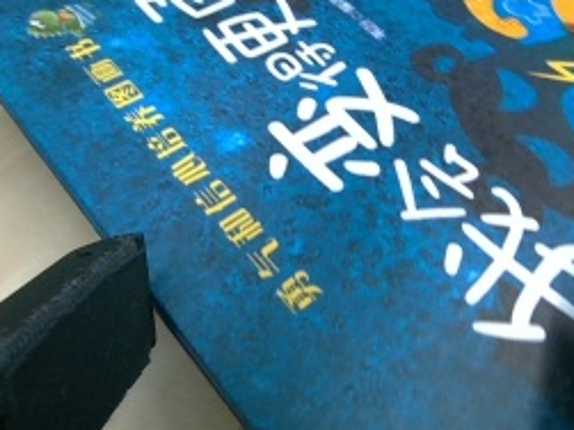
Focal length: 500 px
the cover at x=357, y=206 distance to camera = 10.1 cm
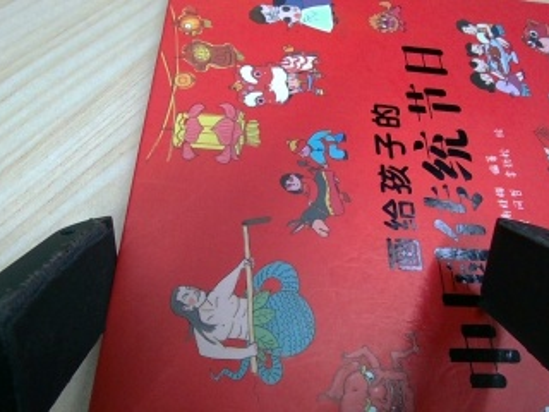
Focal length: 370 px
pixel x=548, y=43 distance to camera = 12.9 cm
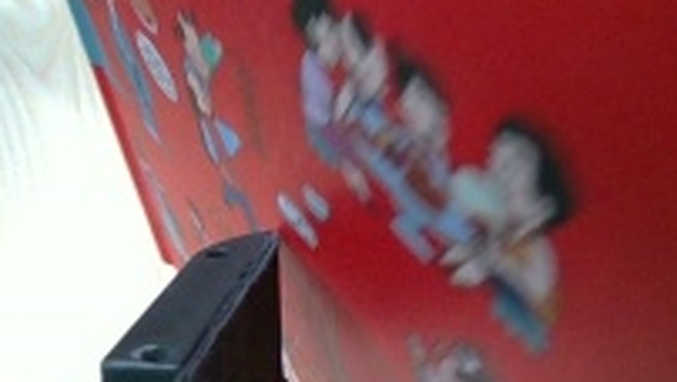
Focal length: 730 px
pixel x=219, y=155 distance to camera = 11.7 cm
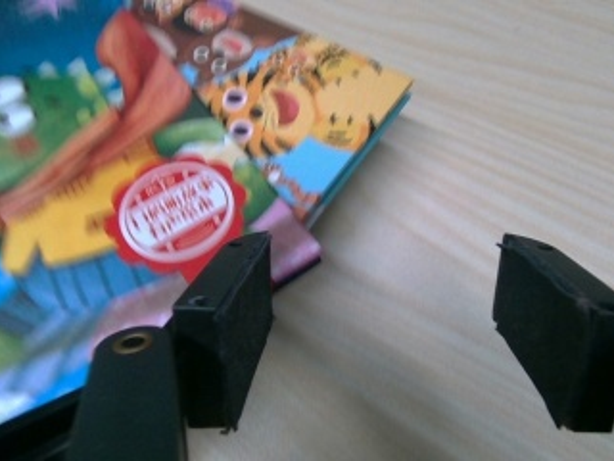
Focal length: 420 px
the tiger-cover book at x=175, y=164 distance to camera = 13.3 cm
